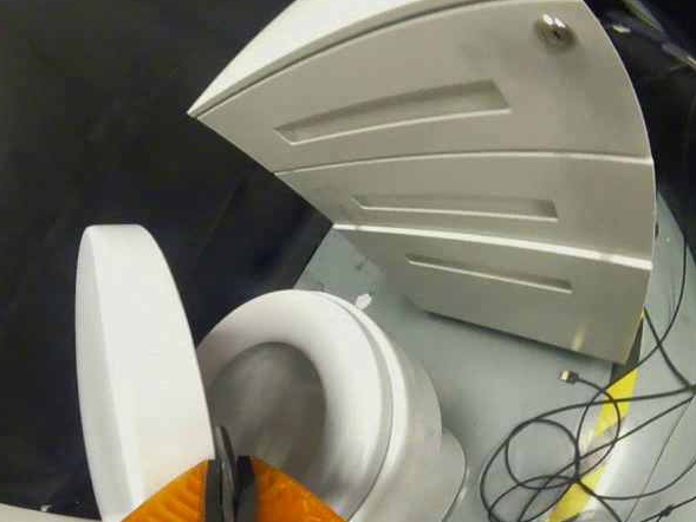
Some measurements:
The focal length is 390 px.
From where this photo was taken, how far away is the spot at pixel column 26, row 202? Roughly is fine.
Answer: 66 centimeters from the camera.
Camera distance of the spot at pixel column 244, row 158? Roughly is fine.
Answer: Somewhere near 107 centimeters.
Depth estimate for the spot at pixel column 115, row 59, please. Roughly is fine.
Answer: I'd estimate 77 centimeters.
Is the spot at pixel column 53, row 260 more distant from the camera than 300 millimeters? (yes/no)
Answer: Yes.
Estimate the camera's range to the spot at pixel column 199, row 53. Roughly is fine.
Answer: Approximately 92 centimeters.
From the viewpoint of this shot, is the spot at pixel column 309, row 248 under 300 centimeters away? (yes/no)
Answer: Yes.
